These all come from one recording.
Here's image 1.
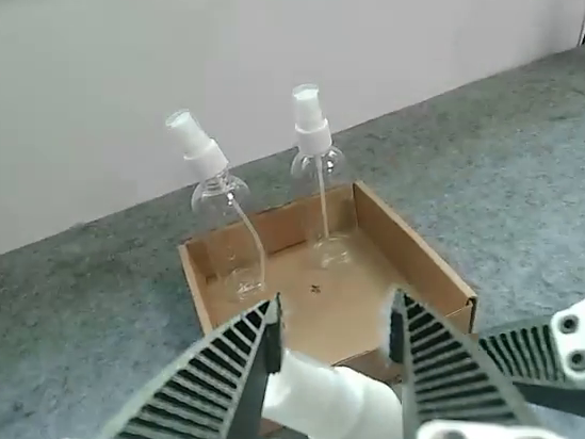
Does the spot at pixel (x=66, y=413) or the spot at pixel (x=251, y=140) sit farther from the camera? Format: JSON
{"answer": "spot at pixel (x=251, y=140)"}
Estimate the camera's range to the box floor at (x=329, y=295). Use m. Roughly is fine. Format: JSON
{"answer_m": 0.33}
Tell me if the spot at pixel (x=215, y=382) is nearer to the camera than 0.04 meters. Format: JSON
{"answer": false}
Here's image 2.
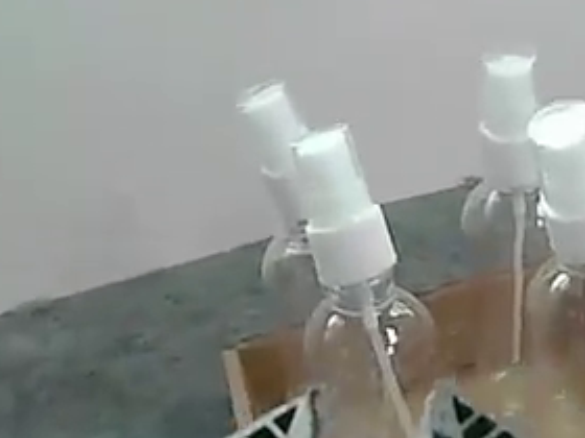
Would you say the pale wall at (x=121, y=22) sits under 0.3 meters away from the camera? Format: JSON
{"answer": false}
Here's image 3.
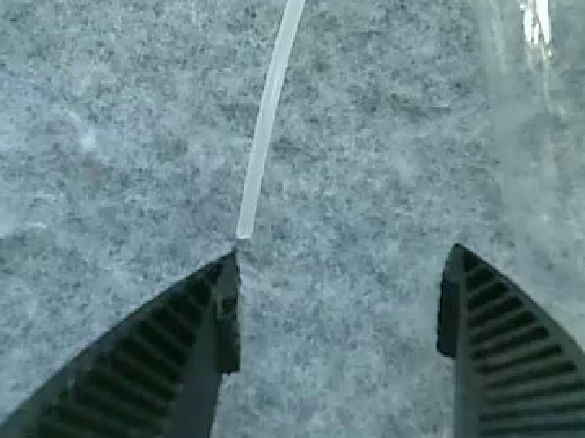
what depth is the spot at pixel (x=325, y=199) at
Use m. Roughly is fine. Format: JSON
{"answer_m": 0.14}
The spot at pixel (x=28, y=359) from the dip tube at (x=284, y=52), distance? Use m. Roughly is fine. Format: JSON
{"answer_m": 0.07}
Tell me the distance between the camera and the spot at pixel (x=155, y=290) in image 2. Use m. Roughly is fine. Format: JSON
{"answer_m": 0.48}
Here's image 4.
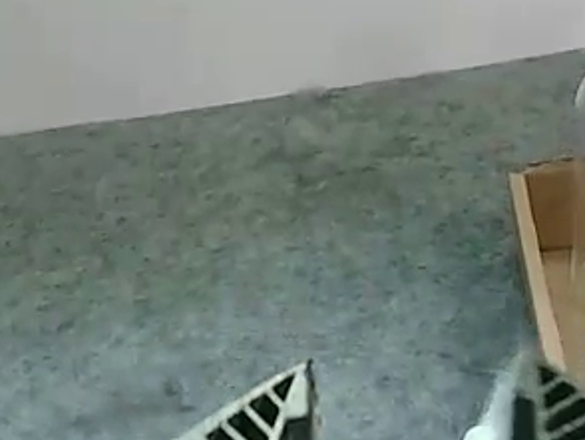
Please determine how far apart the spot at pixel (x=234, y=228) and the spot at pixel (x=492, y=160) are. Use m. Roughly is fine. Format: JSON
{"answer_m": 0.12}
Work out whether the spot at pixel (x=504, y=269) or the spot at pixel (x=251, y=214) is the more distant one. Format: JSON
{"answer": "spot at pixel (x=251, y=214)"}
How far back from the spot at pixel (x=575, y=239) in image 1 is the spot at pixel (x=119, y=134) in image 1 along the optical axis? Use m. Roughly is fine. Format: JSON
{"answer_m": 0.12}
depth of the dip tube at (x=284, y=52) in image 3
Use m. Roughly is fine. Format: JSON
{"answer_m": 0.14}
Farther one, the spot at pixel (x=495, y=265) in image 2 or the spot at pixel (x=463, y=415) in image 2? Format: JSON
{"answer": "spot at pixel (x=495, y=265) in image 2"}
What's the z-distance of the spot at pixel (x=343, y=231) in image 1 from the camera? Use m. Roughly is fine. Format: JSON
{"answer_m": 0.38}
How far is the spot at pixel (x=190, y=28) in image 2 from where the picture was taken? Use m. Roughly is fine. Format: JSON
{"answer_m": 0.45}
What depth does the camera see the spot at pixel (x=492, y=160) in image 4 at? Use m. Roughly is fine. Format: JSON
{"answer_m": 0.40}
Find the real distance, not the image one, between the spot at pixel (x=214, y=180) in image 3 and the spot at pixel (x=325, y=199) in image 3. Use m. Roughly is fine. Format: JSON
{"answer_m": 0.02}
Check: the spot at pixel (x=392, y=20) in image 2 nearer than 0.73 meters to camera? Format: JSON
{"answer": true}
